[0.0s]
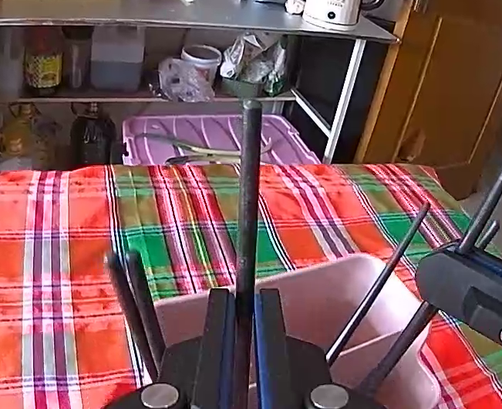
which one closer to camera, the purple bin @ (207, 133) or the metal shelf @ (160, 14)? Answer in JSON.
{"value": "metal shelf"}

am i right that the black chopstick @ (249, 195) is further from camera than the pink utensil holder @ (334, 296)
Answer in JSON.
{"value": false}

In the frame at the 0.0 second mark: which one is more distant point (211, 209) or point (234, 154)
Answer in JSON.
{"value": "point (234, 154)"}

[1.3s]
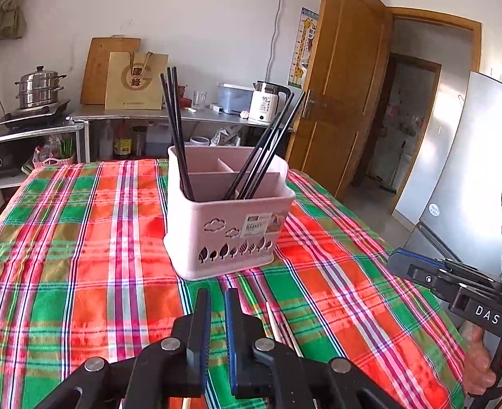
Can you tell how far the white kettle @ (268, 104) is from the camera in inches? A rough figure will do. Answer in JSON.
{"value_in": 49}

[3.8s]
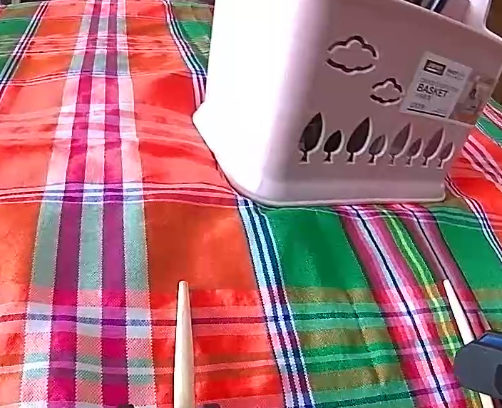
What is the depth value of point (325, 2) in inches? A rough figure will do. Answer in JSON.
{"value_in": 6}

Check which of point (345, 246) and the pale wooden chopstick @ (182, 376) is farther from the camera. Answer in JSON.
{"value": "point (345, 246)"}

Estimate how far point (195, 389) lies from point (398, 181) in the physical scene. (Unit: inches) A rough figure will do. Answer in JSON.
{"value_in": 7}

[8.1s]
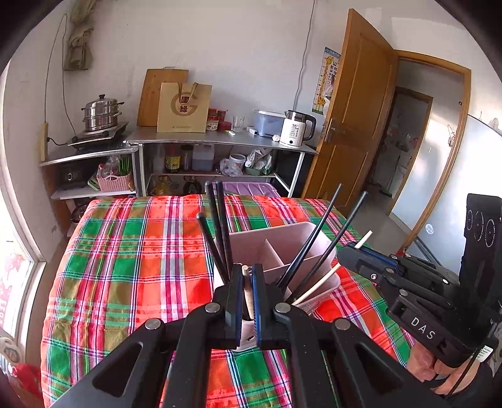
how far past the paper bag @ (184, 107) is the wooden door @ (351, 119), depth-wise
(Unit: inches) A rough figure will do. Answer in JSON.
{"value_in": 8}

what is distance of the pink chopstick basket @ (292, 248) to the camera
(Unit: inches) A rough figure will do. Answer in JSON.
{"value_in": 11}

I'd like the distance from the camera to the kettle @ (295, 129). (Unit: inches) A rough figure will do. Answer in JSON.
{"value_in": 42}

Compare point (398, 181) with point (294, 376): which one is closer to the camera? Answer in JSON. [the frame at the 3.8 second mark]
{"value": "point (294, 376)"}

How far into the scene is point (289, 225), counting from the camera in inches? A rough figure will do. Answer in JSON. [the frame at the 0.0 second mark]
{"value_in": 20}

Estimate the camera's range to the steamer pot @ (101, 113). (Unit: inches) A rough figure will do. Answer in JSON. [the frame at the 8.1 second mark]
{"value_in": 29}

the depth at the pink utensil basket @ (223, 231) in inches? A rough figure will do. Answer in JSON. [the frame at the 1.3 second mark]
{"value_in": 11}

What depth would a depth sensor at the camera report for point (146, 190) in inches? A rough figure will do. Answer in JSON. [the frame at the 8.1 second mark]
{"value_in": 42}

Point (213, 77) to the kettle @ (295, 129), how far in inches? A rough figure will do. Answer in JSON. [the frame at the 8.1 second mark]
{"value_in": 28}

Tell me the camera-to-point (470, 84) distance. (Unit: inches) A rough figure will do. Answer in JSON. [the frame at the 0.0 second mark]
{"value_in": 60}

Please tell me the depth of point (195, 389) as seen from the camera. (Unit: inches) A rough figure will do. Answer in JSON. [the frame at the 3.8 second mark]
{"value_in": 5}

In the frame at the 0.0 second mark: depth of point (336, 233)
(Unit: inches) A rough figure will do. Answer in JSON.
{"value_in": 20}

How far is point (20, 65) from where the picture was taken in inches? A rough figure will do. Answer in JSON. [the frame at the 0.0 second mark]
{"value_in": 47}

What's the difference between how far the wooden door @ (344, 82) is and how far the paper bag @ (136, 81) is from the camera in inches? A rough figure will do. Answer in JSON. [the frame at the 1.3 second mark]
{"value_in": 14}

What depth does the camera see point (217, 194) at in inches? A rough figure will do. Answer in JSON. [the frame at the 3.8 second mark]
{"value_in": 8}

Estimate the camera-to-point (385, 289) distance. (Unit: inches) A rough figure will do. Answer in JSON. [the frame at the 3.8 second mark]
{"value_in": 7}

